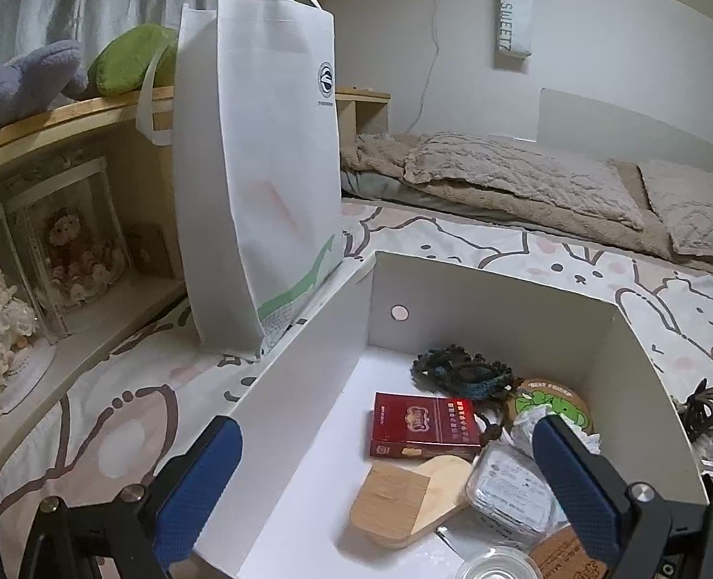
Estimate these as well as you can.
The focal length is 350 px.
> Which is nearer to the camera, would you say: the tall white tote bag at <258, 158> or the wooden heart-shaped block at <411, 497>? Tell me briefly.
The wooden heart-shaped block.
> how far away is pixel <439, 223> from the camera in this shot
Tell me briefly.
73.1 centimetres, roughly.
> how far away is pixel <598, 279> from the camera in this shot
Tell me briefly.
54.0 centimetres.
